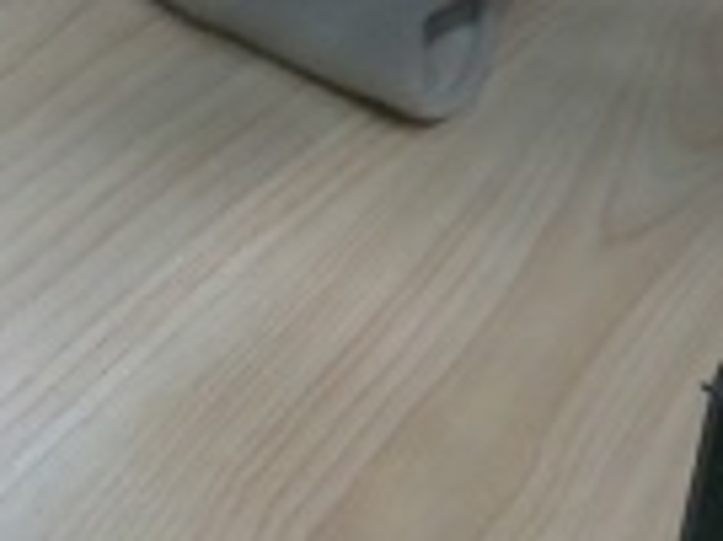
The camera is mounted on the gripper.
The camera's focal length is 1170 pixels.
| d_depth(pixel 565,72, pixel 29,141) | 0.07 meters |
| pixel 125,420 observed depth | 0.19 meters |
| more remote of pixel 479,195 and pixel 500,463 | Pixel 479,195 |
